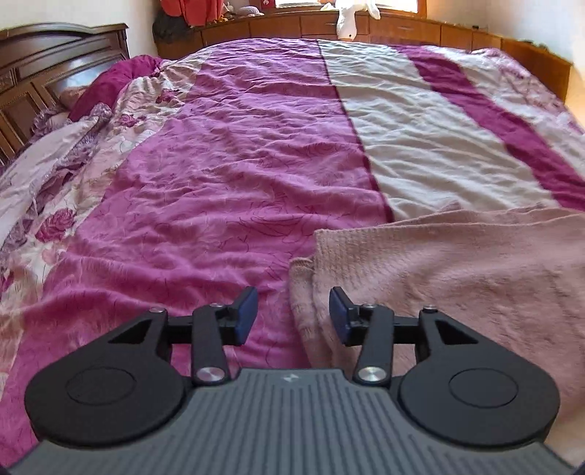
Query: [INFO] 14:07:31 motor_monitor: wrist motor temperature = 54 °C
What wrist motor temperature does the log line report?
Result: 54 °C
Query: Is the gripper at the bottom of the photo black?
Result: Yes, it is black.
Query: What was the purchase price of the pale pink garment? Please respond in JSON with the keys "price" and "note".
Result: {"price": null, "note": "The price cannot be determined from the photo."}
Query: What depth does the camera see the bed at column 234, row 190 at, in cm?
Result: 35.1 cm
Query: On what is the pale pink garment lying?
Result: The pale pink garment is lying on the bed.
